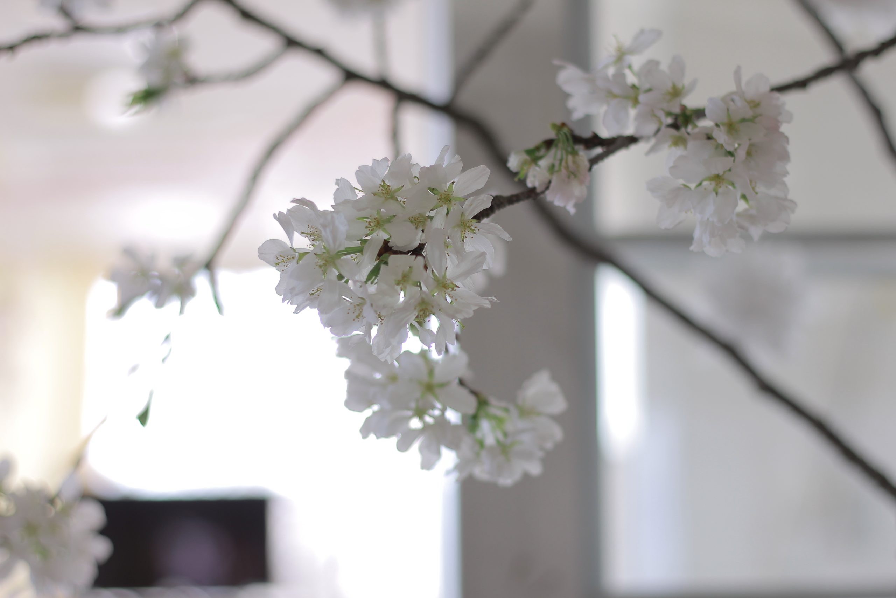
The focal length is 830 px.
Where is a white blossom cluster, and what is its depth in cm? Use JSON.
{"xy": [403, 295], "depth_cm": 35.9}
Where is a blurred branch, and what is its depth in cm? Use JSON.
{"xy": [258, 174], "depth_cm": 52.6}
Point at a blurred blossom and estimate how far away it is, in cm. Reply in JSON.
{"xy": [152, 281], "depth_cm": 54.8}
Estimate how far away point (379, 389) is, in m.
0.426
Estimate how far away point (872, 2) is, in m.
0.694
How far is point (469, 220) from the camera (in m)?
0.357
